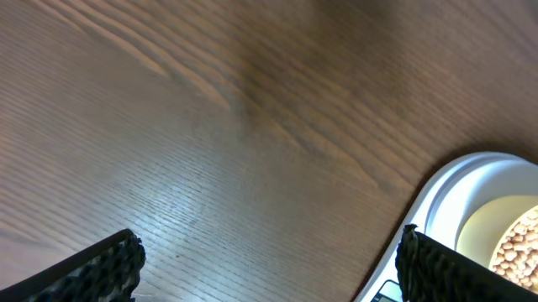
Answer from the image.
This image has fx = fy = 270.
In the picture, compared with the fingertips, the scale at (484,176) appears higher.
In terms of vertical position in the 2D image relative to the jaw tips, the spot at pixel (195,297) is further down.
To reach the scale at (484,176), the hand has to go right.
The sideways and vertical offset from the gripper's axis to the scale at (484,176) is 0.191 m to the right and 0.053 m down.
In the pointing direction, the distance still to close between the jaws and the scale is 0.136 m.
